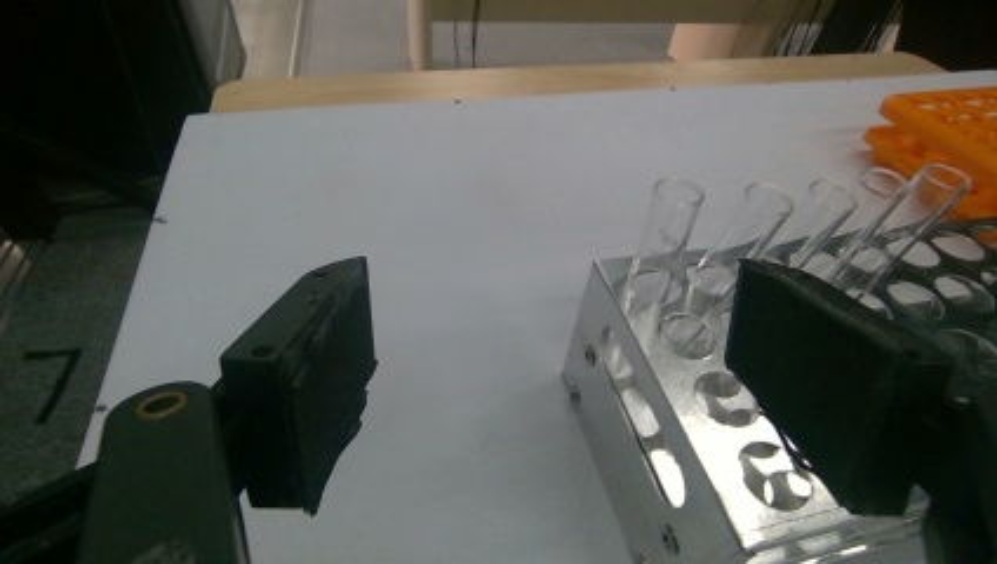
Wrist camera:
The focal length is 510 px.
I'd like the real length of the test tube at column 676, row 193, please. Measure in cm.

4.4 cm

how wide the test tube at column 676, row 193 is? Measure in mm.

14 mm

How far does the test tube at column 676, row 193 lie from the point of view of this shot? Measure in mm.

154 mm

